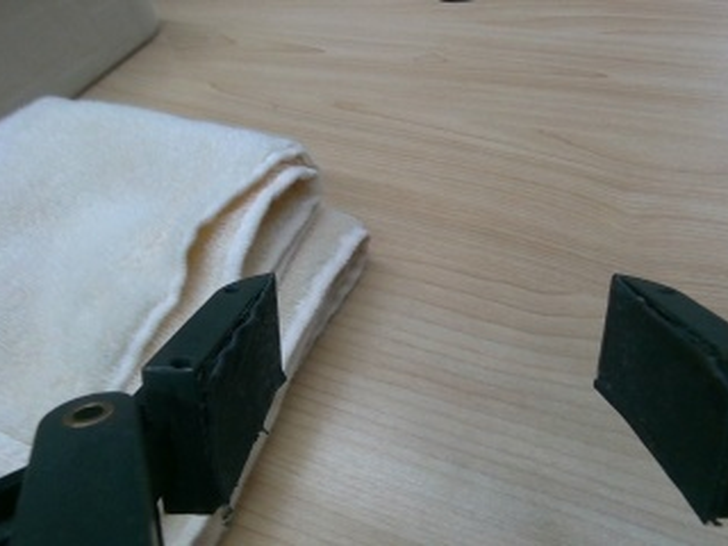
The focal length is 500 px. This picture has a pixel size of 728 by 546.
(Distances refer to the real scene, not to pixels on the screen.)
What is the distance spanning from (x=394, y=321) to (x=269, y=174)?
0.070 m

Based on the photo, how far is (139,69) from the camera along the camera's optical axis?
1.143 feet

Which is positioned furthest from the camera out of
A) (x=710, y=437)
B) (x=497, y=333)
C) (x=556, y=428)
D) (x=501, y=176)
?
(x=501, y=176)

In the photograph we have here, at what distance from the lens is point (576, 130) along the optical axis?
238 mm

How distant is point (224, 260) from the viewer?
155 mm

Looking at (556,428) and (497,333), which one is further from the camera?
(497,333)

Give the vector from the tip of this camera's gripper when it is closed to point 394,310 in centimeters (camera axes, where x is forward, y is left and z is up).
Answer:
(8.0, 0.4, -0.8)

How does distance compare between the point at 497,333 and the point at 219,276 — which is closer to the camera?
the point at 219,276

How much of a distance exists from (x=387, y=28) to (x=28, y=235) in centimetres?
25.4

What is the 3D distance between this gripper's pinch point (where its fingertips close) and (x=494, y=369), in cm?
7.0

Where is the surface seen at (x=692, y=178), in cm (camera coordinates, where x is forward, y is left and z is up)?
(20.6, -14.4, 4.1)

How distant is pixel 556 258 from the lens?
0.193 m

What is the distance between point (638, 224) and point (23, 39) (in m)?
0.341

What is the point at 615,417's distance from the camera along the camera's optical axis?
0.497 feet

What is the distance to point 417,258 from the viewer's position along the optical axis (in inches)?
8.08

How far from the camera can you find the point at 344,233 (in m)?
0.188

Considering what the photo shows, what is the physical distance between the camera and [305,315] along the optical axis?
0.166m

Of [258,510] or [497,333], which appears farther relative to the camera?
[497,333]

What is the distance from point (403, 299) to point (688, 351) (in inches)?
5.05

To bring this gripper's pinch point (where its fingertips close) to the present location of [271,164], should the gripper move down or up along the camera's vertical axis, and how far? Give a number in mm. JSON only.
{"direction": "up", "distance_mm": 42}

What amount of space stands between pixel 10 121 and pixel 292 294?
0.467 ft

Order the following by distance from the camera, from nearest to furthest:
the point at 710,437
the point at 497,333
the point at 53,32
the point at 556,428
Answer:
the point at 710,437
the point at 556,428
the point at 497,333
the point at 53,32

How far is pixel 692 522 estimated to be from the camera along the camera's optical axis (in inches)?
5.16

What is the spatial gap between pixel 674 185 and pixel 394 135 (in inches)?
5.29

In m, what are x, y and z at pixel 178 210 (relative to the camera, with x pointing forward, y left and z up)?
(0.168, 0.061, 0.021)

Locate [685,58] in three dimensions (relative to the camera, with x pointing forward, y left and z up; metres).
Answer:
(0.259, -0.178, 0.119)

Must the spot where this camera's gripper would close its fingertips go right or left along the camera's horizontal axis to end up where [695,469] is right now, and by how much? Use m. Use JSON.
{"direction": "right", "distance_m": 0.032}
